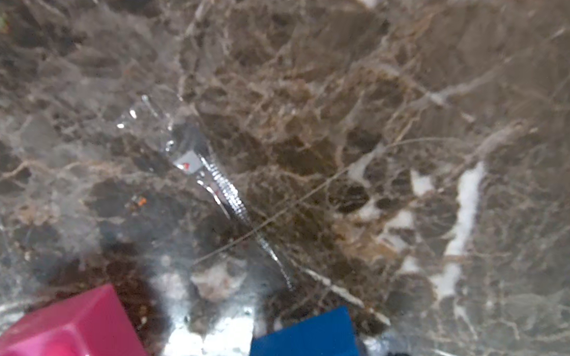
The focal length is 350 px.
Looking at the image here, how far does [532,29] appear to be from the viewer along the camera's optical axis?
0.087 meters

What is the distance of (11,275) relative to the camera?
105 millimetres

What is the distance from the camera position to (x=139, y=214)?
10.0 centimetres

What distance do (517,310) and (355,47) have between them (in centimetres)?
8.7

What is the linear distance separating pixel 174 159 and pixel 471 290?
0.093m

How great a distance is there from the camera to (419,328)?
107mm

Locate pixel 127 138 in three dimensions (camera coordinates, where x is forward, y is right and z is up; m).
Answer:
(0.095, -0.043, 0.010)

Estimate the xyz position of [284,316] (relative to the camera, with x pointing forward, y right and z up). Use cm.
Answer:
(10.7, 0.0, -4.0)

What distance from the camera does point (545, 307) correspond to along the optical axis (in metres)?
0.105

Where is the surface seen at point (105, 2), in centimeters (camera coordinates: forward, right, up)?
(8.7, -4.5, 4.1)

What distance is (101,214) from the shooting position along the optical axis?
0.328 feet

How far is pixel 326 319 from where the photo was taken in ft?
0.334

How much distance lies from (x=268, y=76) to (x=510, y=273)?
87mm

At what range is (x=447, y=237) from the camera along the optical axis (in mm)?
100

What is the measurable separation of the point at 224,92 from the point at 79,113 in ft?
0.131

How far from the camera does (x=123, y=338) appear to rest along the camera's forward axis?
102 mm

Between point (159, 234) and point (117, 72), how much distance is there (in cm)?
4.3

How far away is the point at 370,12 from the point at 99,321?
0.343 feet
